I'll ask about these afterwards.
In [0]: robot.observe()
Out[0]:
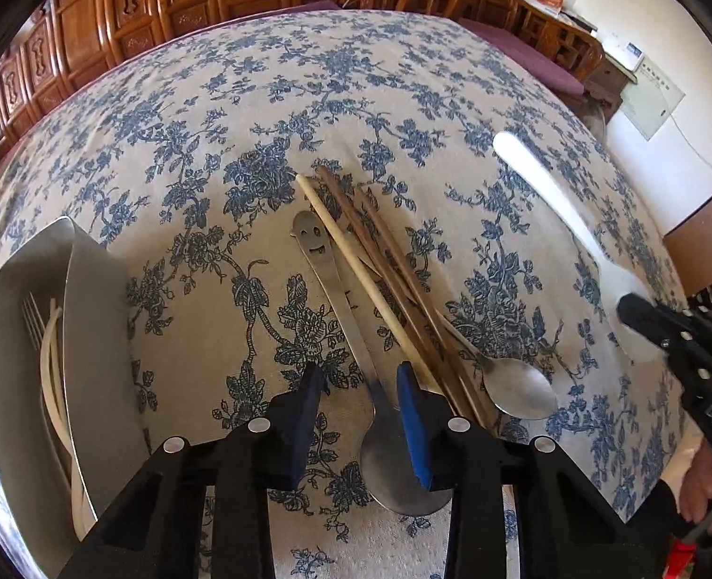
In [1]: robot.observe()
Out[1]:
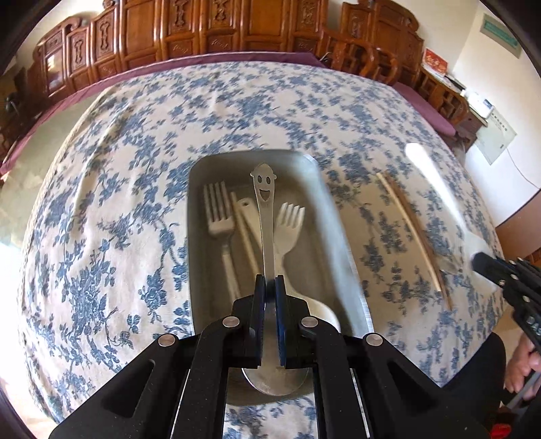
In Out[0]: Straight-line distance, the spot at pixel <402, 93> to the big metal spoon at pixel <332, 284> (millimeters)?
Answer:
Just about 201 millimeters.
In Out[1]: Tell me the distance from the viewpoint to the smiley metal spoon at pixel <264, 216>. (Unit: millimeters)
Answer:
The smiley metal spoon at pixel <264, 216> sits about 147 millimeters away.
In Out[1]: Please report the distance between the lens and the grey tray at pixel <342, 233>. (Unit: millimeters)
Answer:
Roughly 160 millimeters.
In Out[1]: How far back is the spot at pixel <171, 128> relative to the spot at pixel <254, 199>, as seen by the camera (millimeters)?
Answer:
55 millimeters more distance.
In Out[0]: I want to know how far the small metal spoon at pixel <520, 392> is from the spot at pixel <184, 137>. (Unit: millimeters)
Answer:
~297 millimeters
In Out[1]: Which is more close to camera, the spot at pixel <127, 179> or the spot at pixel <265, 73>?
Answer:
The spot at pixel <127, 179> is closer to the camera.
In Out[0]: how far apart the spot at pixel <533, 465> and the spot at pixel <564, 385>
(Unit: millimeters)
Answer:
Roughly 110 millimeters.
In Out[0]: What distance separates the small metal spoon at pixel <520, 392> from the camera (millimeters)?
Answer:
125 millimeters or so.
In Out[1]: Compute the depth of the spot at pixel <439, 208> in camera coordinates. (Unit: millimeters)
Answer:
Close to 272 millimeters.
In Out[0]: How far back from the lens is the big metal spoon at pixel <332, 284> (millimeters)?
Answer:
It's roughly 145 millimeters from the lens.
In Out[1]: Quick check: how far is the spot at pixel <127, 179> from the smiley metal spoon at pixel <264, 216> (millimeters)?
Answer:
Looks like 212 millimeters.
